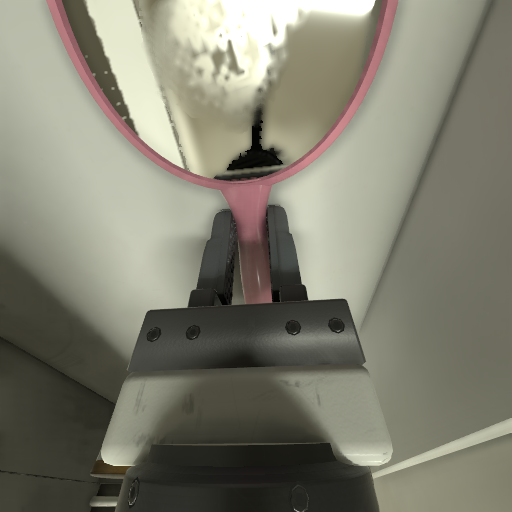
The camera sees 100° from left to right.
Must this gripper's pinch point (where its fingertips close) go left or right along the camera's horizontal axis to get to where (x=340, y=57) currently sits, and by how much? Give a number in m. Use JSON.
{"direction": "right", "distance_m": 0.033}

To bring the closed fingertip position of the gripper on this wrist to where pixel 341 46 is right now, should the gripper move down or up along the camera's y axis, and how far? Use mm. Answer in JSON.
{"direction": "up", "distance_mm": 52}

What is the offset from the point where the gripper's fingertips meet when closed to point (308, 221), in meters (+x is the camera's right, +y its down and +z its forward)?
(0.036, 0.000, 0.006)

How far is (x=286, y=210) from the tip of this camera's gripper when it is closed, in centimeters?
2.2

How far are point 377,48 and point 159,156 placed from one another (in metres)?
0.094

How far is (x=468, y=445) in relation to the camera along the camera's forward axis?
10.8 centimetres

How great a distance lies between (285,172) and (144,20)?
2.80 inches

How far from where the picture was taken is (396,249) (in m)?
0.142

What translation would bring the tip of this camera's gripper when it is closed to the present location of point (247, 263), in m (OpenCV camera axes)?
(-0.003, 0.027, 0.012)

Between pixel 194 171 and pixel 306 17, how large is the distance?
68 millimetres

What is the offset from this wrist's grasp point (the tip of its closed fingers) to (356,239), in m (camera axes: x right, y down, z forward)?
(0.071, 0.011, 0.014)

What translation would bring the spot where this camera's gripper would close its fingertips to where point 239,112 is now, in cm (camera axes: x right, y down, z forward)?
(-0.4, -3.7, -4.1)

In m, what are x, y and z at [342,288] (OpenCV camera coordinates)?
(0.071, 0.027, 0.175)

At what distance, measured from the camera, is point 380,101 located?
94 millimetres

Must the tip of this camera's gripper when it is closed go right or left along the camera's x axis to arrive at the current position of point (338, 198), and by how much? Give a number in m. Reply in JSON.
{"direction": "right", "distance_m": 0.051}

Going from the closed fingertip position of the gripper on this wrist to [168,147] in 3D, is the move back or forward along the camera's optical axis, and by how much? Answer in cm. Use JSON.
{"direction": "back", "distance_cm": 3.2}

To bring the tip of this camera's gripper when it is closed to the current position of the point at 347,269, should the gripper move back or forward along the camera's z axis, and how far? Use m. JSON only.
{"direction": "forward", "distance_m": 0.032}

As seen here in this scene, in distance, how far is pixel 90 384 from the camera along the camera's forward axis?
12.63 inches

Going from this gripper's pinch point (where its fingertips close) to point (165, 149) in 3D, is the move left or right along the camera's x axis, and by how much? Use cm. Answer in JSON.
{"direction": "left", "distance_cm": 3.8}

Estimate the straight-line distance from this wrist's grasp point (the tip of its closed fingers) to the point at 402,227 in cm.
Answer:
9.6
